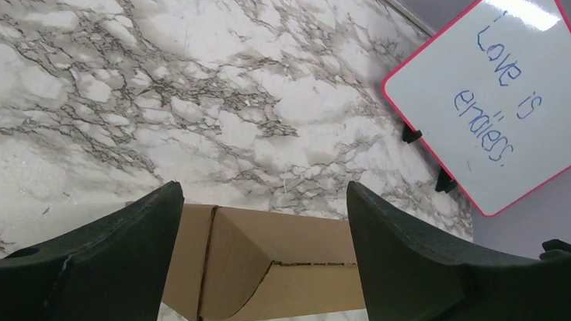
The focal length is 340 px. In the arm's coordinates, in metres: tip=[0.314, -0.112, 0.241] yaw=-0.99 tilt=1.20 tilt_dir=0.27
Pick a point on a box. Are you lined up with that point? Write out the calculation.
Box: at (263, 266)
Going straight down, the gripper lands at: (124, 206)
Offset right in the picture ≈ 0.011 m
Offset up in the picture ≈ -0.035 m
Picture right, in the arm's axes = (cos(yaw), sin(yaw)) = (cos(-0.99), sin(-0.99)) = (0.549, -0.836)
Picture up, in the arm's axes = (-sin(yaw), cos(yaw)) = (0.836, 0.549)
Move = offset right × picture right + offset up × picture up = 0.011 × (0.549, -0.836) + (-0.035) × (0.836, 0.549) = (-0.023, -0.028) m
New position = tip + move = (0.314, -0.112) + (-0.023, -0.028) = (0.291, -0.140) m
Distance to move = √((-0.023)² + (-0.028)²) = 0.036 m
Lined up (within 0.02 m)? 0.036 ≥ 0.02, so no
